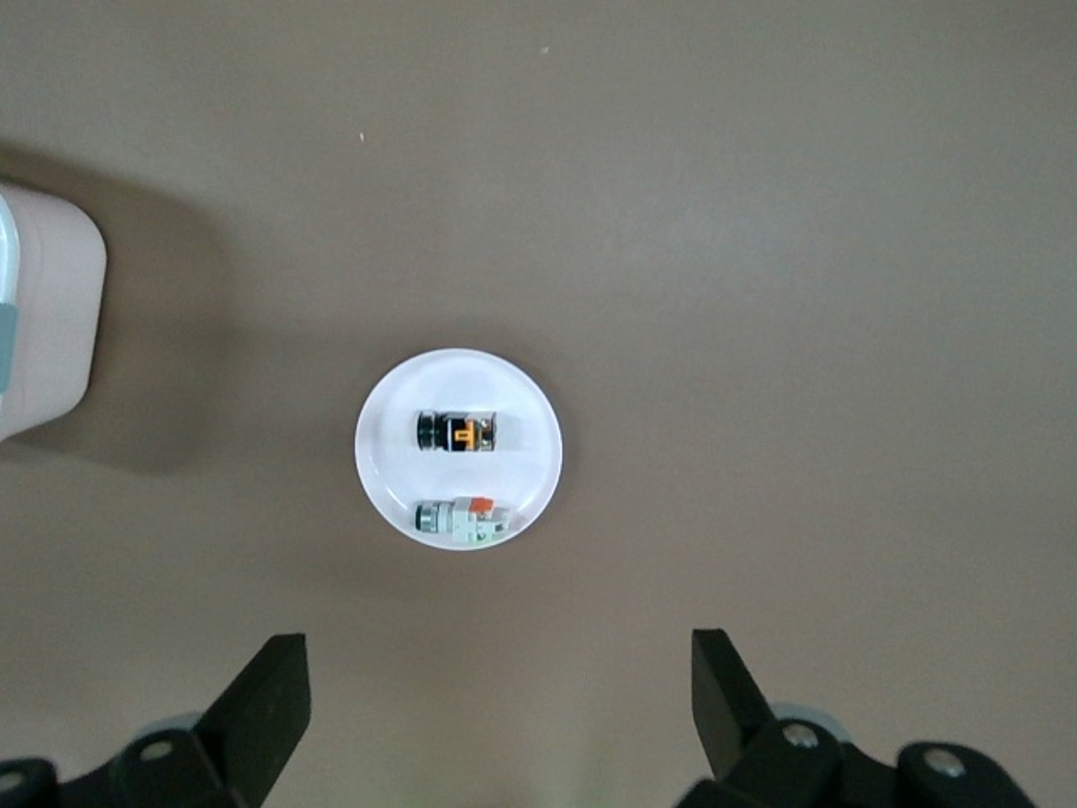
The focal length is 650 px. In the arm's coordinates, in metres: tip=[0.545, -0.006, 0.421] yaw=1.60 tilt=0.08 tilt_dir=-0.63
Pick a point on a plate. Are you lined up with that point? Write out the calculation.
Plate: at (450, 379)
Spot straight below the gripper: (549, 387)
Gap right in the picture ≈ -0.087 m
Gap up in the picture ≈ 0.010 m
Picture right, in the arm's axes = (cos(yaw), sin(yaw)) = (cos(1.60), sin(1.60)) = (-0.029, 1.000)
Picture up, in the arm's axes = (-sin(yaw), cos(yaw)) = (-1.000, -0.029)
Move = gap right × picture right + gap up × picture up = -0.087 × (-0.029, 1.000) + 0.010 × (-1.000, -0.029) = (-0.007, -0.087) m
Target = tip + move = (0.545, -0.006) + (-0.007, -0.087) = (0.538, -0.093) m
Length of the move = √((-0.007)² + (-0.087)²) = 0.087 m
Lined up (within 0.02 m)? 0.087 ≥ 0.02, so no
